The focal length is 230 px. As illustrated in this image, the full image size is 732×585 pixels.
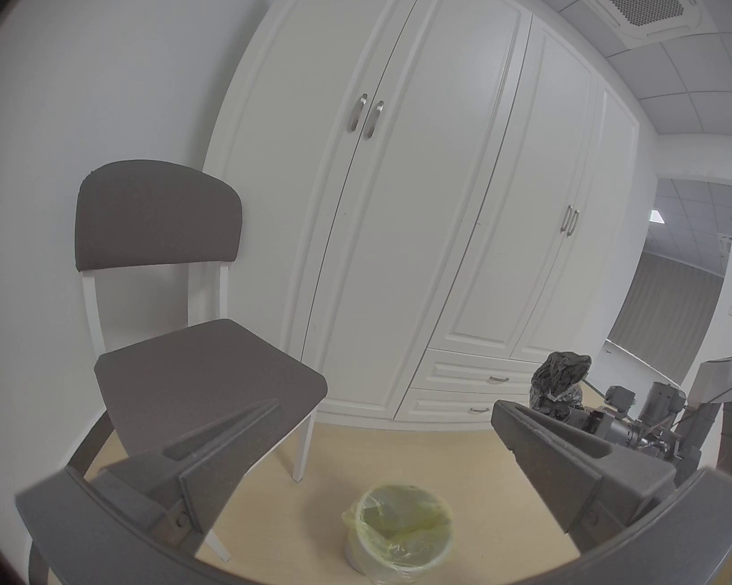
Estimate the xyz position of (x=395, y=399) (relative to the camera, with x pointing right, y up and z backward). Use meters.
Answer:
(0.109, -0.407, -0.838)

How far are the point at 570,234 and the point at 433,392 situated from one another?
32.27 inches

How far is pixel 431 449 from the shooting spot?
849 millimetres

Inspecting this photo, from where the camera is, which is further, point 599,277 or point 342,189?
point 599,277

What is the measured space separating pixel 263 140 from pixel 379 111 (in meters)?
0.308

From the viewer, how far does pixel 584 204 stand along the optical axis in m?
0.639

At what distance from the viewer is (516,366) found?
2.808 feet

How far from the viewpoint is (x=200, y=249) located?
1.545 feet

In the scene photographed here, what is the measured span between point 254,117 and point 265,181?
17.7cm

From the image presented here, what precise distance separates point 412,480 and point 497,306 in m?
0.708

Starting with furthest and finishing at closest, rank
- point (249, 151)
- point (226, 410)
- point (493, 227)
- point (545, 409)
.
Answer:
1. point (493, 227)
2. point (249, 151)
3. point (226, 410)
4. point (545, 409)

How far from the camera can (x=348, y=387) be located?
0.797m

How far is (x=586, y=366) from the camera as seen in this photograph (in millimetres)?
205

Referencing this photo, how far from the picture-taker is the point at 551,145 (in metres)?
0.560

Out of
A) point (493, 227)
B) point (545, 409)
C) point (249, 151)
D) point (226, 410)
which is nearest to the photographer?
point (545, 409)

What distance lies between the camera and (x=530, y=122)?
0.534 m

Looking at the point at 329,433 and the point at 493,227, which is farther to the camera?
the point at 329,433

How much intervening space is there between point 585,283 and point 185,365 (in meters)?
1.377

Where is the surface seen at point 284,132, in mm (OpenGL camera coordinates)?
(-215, 409, -515)

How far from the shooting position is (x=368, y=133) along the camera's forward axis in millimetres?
533

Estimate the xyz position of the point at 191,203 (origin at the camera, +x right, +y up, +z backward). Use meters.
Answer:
(-0.379, 0.189, -0.421)

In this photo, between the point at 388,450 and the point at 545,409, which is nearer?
the point at 545,409

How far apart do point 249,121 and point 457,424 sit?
136.0 cm
